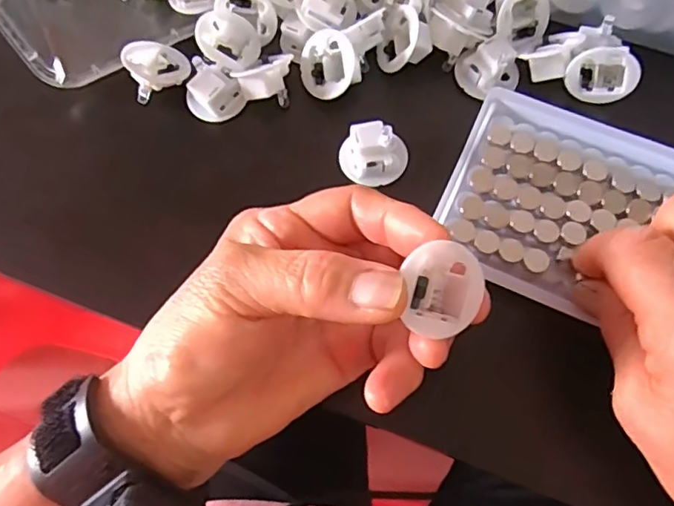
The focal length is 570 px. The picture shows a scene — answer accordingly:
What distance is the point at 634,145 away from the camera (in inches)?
11.15

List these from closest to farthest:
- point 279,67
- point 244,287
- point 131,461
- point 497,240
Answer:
point 244,287, point 131,461, point 497,240, point 279,67

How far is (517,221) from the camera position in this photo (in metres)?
0.261

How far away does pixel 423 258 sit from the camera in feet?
0.620

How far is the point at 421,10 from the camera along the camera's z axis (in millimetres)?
289

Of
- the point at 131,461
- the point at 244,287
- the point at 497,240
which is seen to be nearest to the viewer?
the point at 244,287

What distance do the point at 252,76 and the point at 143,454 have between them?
0.588 feet

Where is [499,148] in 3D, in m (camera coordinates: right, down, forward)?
(0.079, -0.051, 0.274)

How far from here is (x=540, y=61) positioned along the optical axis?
28.3 centimetres

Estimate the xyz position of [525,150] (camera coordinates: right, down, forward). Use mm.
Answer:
(91, -50, 274)

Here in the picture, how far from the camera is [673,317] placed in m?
0.172

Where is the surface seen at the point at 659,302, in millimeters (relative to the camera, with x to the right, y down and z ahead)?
(102, 16, 179)

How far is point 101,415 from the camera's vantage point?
213mm

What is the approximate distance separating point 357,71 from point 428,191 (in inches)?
2.97

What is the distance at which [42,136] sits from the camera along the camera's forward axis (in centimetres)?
31.0

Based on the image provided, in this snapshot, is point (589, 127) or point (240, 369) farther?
point (589, 127)

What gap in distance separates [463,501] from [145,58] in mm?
384

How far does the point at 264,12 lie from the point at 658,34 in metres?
0.206

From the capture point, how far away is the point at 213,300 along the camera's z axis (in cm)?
19.7

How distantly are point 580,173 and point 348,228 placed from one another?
0.123 meters

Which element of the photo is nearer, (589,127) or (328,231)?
(328,231)

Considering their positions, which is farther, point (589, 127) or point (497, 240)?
point (589, 127)

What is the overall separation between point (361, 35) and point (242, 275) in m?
0.155
